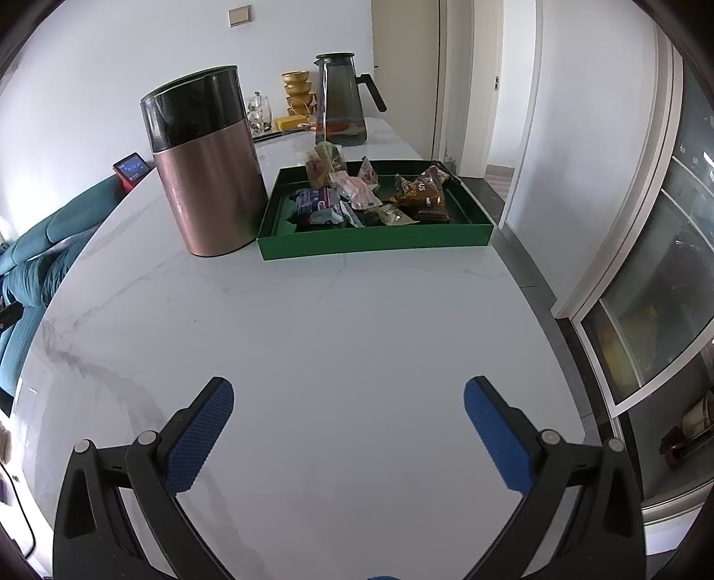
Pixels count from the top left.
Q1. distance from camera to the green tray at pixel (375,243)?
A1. 32.7 centimetres

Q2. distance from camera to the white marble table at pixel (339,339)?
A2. 25.5 centimetres

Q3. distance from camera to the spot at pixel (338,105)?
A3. 53.4 centimetres

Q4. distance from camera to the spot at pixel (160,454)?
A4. 5.7 centimetres

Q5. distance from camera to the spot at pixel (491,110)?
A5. 168.0 centimetres

